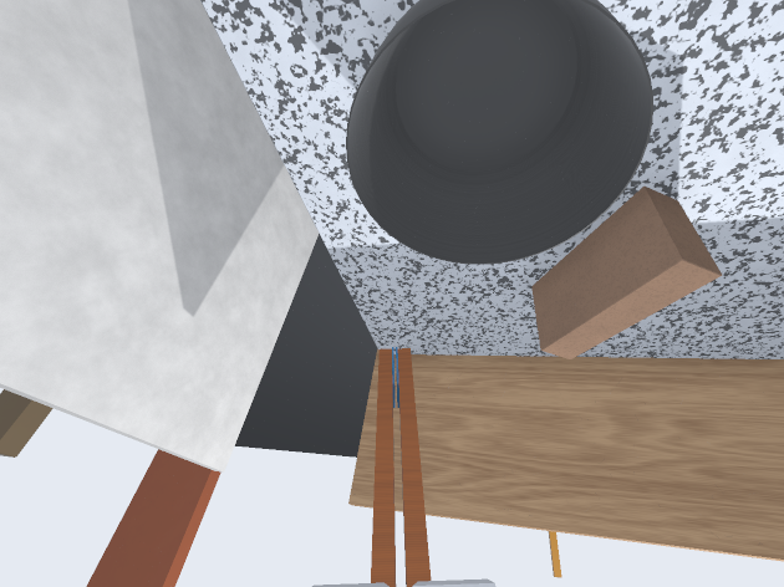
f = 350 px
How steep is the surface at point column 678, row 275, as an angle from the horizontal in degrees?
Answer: 0
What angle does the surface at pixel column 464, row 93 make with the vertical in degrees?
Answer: 90
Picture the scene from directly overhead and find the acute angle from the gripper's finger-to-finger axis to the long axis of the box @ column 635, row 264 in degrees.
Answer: 70
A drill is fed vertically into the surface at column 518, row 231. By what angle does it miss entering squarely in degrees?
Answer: 88
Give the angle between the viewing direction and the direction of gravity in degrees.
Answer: 53
